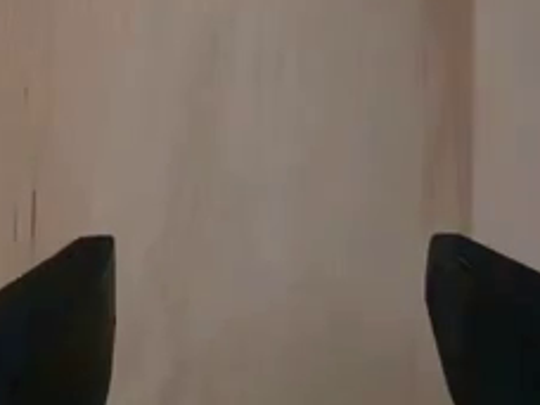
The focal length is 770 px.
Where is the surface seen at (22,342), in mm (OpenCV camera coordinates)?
(-23, 13, 71)

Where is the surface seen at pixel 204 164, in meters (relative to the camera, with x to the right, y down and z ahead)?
(-0.017, -0.010, 0.194)

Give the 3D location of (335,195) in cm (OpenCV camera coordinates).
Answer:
(1.6, -0.2, 19.1)

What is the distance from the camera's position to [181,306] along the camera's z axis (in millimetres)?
187

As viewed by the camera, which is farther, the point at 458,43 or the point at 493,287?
the point at 458,43

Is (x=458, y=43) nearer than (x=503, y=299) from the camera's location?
No

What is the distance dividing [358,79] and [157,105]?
52 millimetres

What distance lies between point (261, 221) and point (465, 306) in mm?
98

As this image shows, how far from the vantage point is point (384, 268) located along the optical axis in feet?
0.616

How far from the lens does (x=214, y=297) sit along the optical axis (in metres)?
0.187

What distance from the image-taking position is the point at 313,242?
0.621 ft

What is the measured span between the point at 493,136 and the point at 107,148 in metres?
0.097

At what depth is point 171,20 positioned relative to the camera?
0.660 ft

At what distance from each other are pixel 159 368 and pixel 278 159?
0.058 meters

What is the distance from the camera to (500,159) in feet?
0.631

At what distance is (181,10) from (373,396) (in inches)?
4.27

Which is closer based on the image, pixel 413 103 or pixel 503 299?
pixel 503 299

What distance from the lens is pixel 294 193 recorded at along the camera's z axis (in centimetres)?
19.2

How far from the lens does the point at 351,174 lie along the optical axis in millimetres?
192

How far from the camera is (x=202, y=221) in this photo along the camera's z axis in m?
0.191

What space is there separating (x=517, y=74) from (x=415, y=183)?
39mm
